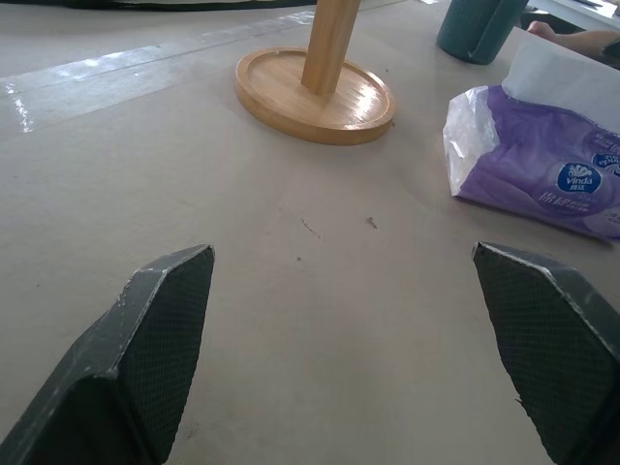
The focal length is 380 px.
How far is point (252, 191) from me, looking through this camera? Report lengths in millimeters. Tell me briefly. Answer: Around 205 millimetres.
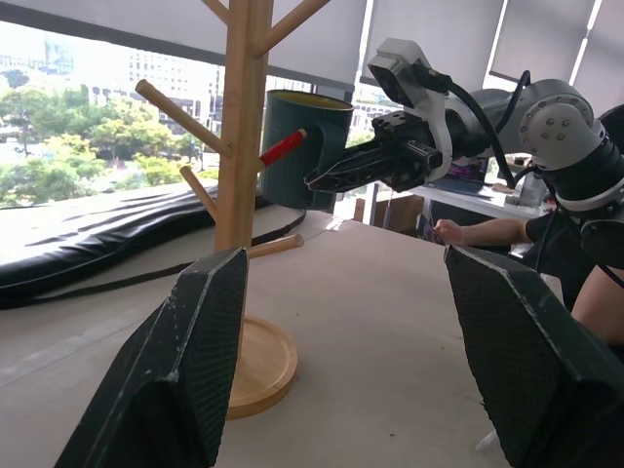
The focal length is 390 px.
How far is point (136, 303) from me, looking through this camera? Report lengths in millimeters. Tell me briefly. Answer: Around 413 millimetres.
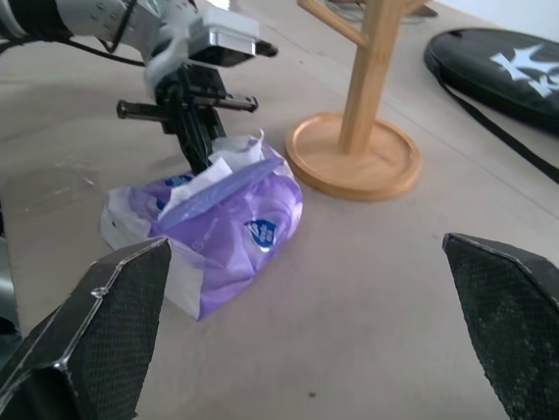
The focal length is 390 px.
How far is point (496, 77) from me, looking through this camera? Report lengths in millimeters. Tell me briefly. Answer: Around 454 millimetres.
